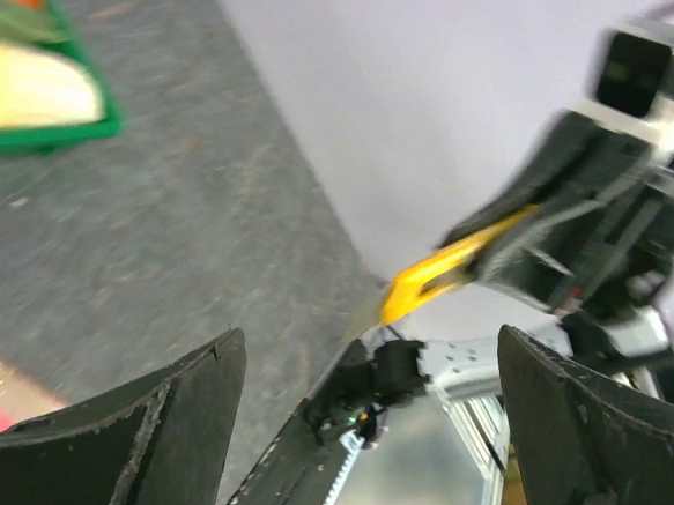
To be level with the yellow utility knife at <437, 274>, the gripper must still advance 0.04m.
